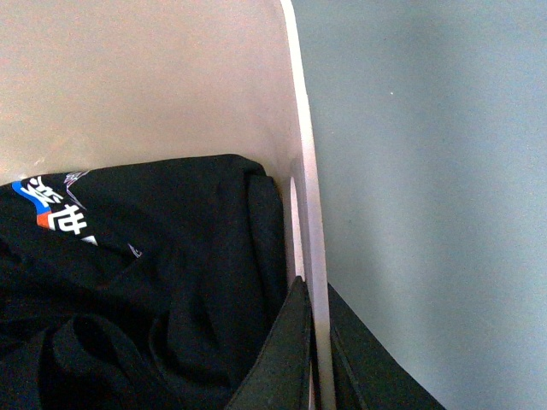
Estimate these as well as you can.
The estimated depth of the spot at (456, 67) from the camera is 364 mm.
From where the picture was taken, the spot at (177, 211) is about 258 mm away.
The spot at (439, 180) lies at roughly 329 mm from the camera.
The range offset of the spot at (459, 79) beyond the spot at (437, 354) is 73 mm.
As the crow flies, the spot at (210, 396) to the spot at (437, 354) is 194 mm.
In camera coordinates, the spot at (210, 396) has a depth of 210 mm.
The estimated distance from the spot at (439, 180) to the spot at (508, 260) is 93 mm.
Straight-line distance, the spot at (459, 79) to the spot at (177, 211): 322 mm.
